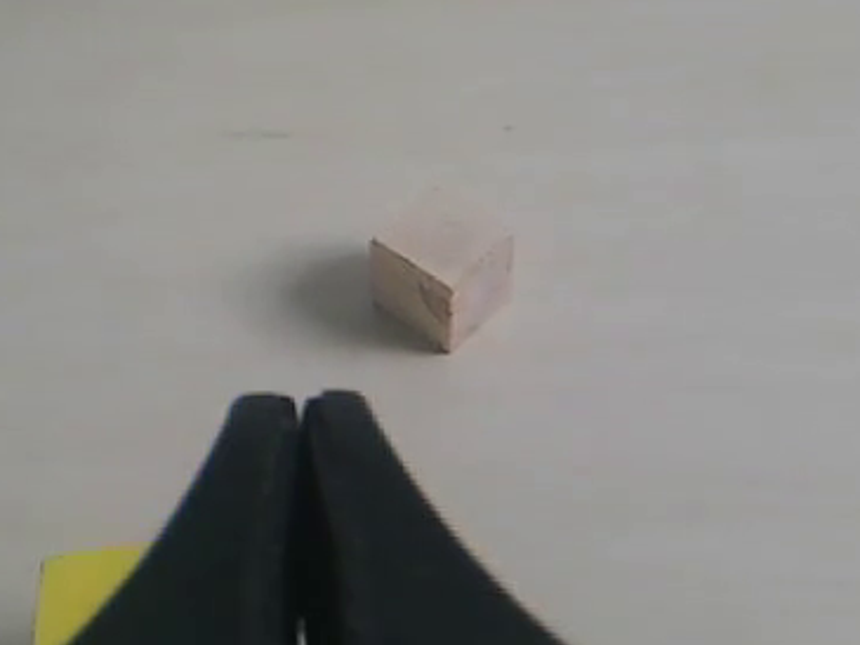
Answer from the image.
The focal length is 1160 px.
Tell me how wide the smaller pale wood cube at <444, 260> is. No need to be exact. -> approximately 6 cm
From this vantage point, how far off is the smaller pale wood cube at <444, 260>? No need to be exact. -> approximately 43 cm
